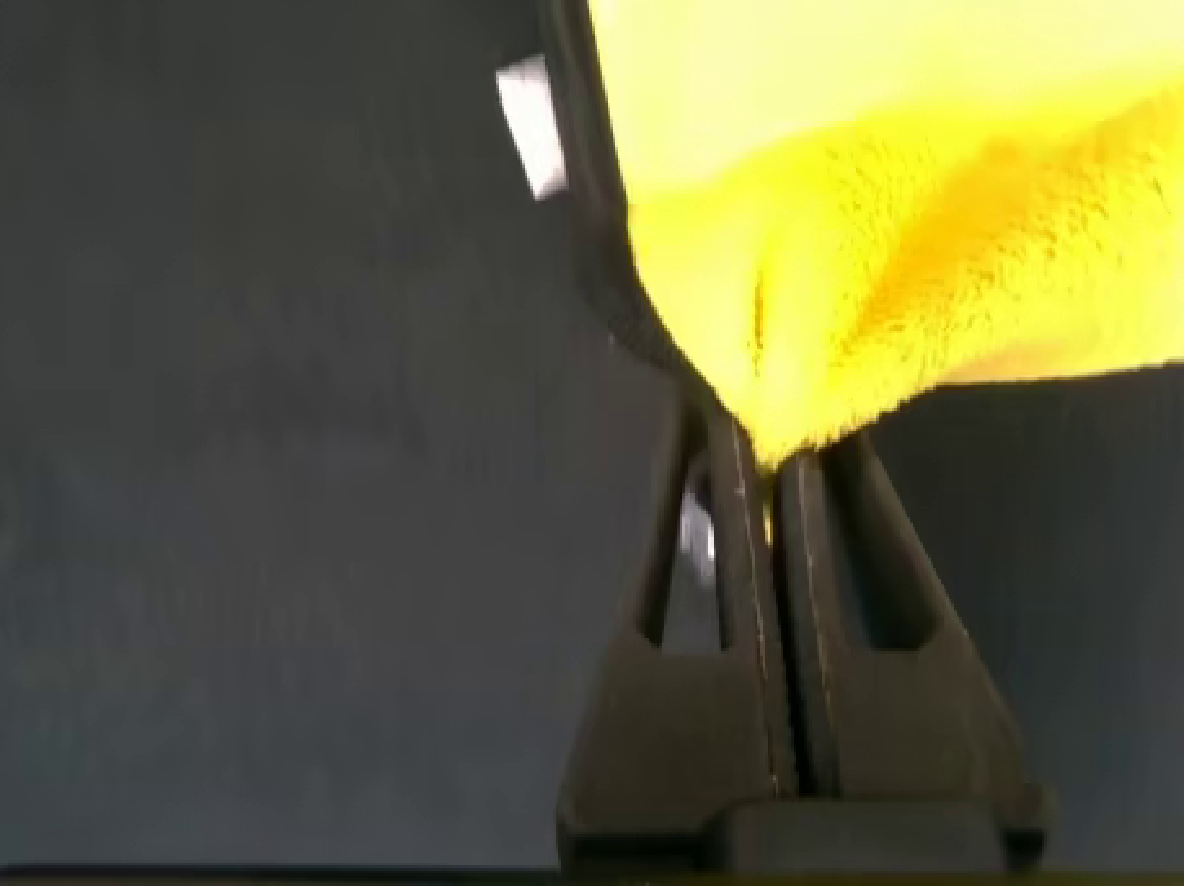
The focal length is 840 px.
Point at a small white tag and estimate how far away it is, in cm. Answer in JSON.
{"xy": [520, 81], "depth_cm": 20.1}
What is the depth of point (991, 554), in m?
0.249
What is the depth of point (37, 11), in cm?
19.1
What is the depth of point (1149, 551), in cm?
25.2
